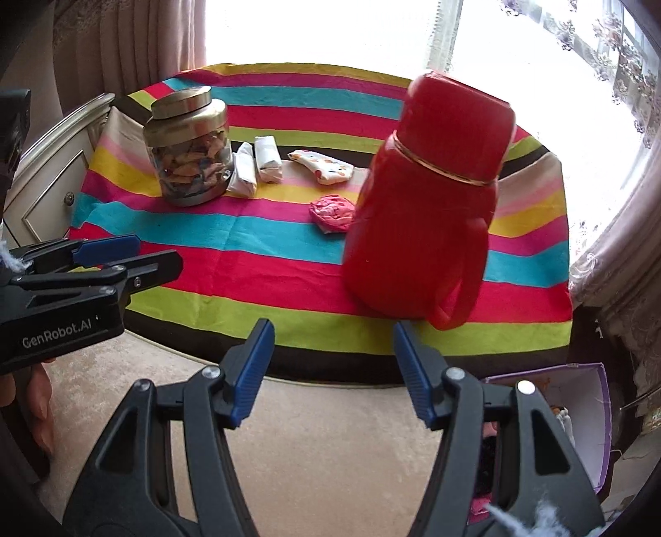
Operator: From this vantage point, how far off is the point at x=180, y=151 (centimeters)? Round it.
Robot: 29cm
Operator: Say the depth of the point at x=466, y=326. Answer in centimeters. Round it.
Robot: 26cm
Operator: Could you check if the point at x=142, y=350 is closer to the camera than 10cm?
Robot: no
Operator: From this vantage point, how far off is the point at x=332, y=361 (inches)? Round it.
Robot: 9in
